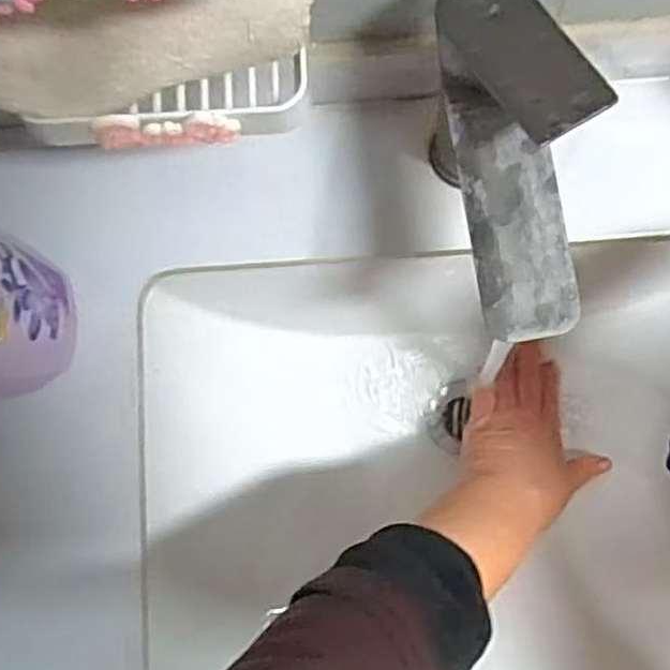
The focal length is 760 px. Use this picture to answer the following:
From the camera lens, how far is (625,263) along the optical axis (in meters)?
0.568

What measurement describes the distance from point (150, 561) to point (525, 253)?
30.3 cm

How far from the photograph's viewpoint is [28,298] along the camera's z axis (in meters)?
0.439

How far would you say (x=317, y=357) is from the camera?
609mm

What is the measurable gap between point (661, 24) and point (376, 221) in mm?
205

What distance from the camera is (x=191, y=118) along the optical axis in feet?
1.123

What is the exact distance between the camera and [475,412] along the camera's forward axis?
565 millimetres

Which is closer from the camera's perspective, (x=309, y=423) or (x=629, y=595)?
(x=629, y=595)

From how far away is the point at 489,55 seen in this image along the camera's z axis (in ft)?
1.153

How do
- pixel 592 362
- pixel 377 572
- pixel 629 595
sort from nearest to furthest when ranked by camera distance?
pixel 377 572
pixel 629 595
pixel 592 362

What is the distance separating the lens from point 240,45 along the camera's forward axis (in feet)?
1.099

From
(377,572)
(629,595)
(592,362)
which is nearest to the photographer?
(377,572)

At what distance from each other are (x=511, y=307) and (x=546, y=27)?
12.5 centimetres

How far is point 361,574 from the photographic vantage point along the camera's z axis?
377 millimetres

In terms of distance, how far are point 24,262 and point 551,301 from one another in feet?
0.953

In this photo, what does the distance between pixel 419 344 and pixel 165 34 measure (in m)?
0.346

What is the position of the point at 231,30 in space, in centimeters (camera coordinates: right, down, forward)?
(-4.2, -12.4, 33.1)

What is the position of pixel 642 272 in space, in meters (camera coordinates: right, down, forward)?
(0.230, -0.044, 0.562)

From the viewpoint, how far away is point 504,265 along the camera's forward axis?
1.190 feet

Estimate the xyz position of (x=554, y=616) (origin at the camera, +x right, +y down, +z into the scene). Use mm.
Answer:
(160, 205, 530)

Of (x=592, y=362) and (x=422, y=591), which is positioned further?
(x=592, y=362)

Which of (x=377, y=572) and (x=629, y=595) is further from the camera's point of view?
(x=629, y=595)

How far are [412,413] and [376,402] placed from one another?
0.098ft
